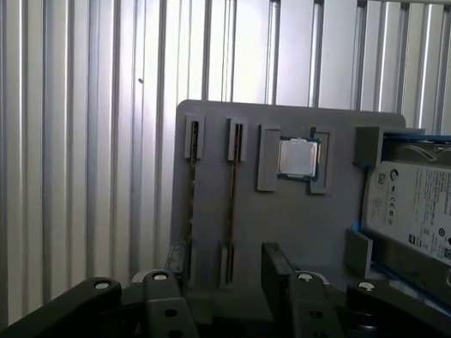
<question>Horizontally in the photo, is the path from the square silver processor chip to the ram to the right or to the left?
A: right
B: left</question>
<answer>B</answer>
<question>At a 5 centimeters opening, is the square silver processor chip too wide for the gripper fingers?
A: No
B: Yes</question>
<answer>A</answer>
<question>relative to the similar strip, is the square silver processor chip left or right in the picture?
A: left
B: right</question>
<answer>B</answer>
